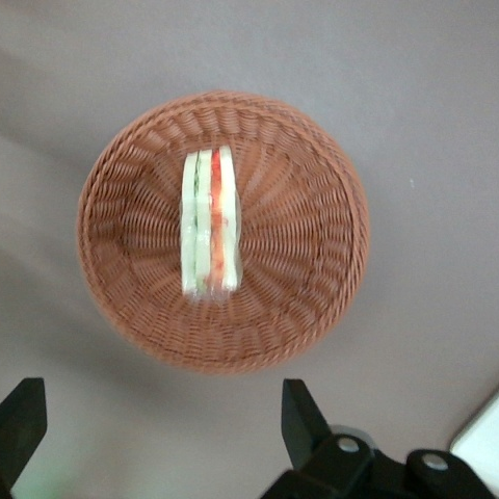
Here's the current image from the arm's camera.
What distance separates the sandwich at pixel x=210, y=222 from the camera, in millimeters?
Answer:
Roughly 359 mm.
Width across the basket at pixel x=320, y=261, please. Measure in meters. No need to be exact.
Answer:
Just about 0.29 m.
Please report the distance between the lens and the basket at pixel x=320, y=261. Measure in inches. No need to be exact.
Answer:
It's 17 in away.
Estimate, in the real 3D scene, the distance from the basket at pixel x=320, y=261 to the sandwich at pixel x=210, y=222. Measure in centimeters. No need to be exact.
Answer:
Estimated: 15 cm.
